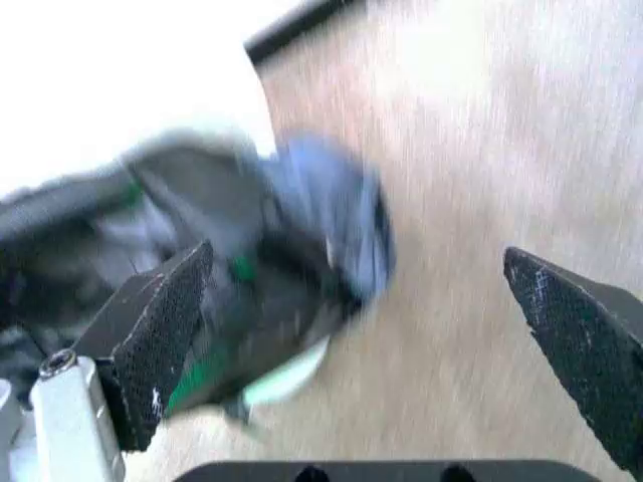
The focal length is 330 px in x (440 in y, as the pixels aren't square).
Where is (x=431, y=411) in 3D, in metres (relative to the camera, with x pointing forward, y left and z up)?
(0.370, -0.129, -0.144)

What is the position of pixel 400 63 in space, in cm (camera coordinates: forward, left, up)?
(49.8, -12.6, 20.6)

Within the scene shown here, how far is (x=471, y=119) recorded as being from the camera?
1.444 ft

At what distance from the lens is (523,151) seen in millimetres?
408

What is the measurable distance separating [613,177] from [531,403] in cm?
21.5

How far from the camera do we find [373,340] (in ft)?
1.357

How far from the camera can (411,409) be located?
0.378 m

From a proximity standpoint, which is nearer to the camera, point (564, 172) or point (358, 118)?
point (564, 172)

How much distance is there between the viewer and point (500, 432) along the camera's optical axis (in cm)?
34.2

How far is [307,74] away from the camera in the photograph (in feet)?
1.842

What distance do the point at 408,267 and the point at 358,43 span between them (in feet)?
0.967

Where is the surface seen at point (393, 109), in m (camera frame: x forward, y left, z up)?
(0.486, -0.112, 0.149)

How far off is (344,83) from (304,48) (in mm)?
100

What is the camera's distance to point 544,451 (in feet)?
1.069

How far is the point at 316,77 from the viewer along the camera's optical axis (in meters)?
0.553

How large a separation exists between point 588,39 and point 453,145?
0.612ft

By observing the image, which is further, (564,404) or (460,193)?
(460,193)

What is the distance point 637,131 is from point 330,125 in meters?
0.383

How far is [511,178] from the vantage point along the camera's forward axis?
1.332 ft

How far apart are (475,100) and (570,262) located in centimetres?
19.4
